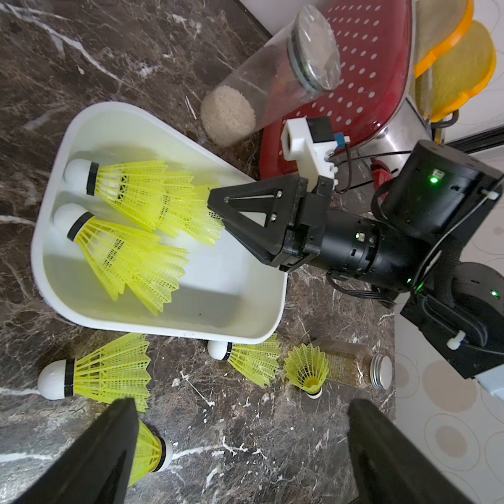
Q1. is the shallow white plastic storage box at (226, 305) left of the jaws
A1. yep

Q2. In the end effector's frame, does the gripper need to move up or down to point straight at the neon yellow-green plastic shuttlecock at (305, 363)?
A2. In the gripper frame, the vertical direction toward the neon yellow-green plastic shuttlecock at (305, 363) is down.

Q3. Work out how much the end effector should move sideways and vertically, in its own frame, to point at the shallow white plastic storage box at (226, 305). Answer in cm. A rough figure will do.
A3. The alignment correction needed for the shallow white plastic storage box at (226, 305) in gripper coordinates is 2 centimeters to the left and 13 centimeters down.

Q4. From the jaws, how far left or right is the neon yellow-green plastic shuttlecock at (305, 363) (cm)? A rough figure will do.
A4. I need to move sideways to line up with the neon yellow-green plastic shuttlecock at (305, 363), and the move is 10 centimeters to the right.

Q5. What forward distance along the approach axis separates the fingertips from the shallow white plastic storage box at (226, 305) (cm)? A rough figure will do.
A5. The gripper's remaining advance to be level with the shallow white plastic storage box at (226, 305) is 22 centimeters.

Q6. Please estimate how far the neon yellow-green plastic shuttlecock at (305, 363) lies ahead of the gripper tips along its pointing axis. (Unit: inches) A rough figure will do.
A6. Moving straight along its axis, the tool tip reaches the level of the neon yellow-green plastic shuttlecock at (305, 363) after 9 inches.

